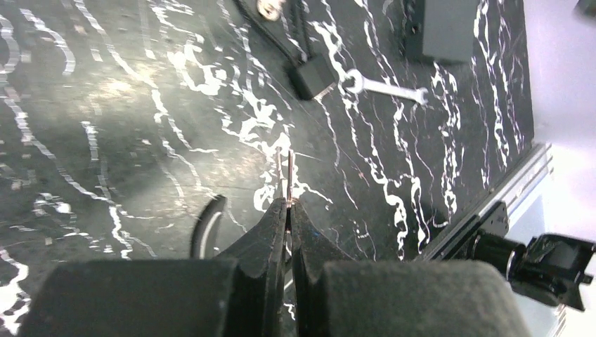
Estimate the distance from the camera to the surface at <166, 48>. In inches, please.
8.8 in
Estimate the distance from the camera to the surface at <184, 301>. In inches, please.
1.2 in
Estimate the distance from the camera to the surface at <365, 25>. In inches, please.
12.6 in
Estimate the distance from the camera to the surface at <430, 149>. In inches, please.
16.0 in
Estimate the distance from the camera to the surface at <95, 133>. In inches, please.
8.2 in
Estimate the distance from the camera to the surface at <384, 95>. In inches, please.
13.7 in
